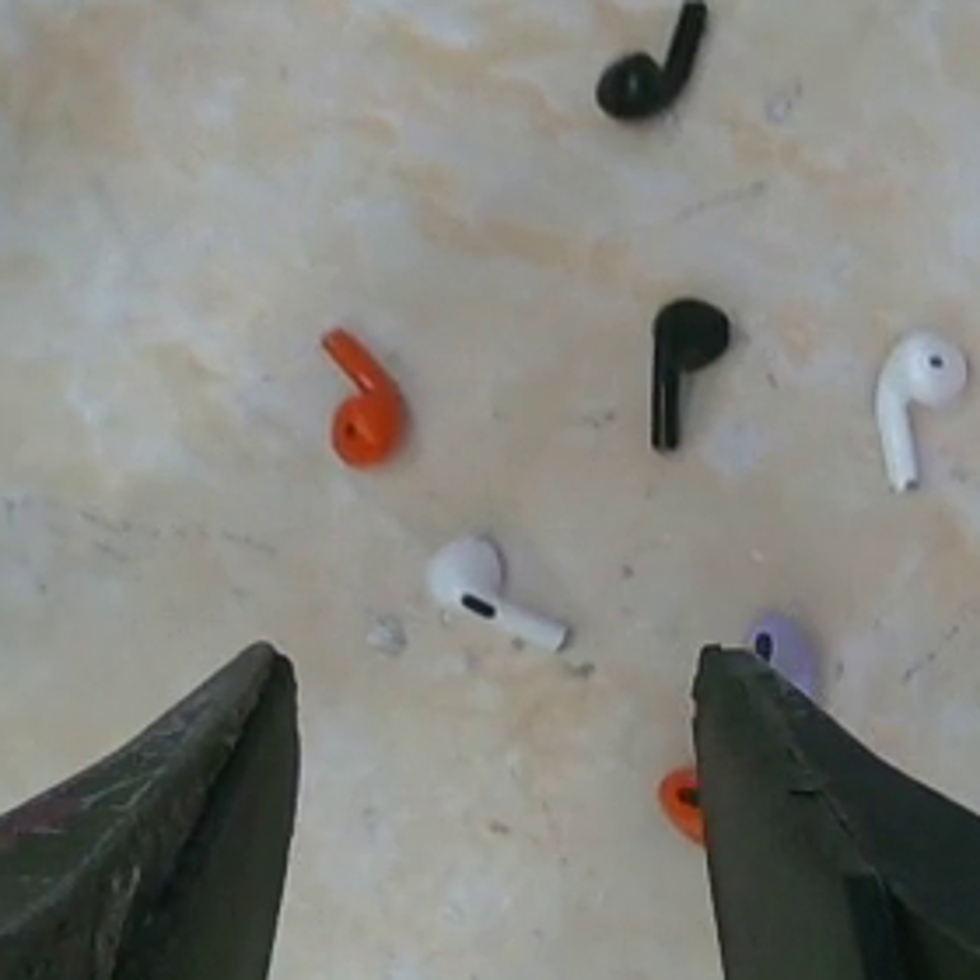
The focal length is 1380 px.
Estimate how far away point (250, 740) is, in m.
0.12
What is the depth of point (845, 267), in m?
0.29
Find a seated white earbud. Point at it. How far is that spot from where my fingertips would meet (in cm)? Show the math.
Where the fingertips would meet: pixel (504, 670), depth ≈ 14.9 cm
Seated white earbud: pixel (925, 369), depth ≈ 27.8 cm
Ahead = object depth - fingertip depth = 27.8 - 14.9 = 12.9 cm
Right of the fingertips ≈ 8.2 cm
Down from the fingertips ≈ -4.3 cm
Total distance = √(ahead² + right² + down²) = √(12.9² + 8.2² + (-4.3)²) = 15.9 cm
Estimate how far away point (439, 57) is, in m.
0.32
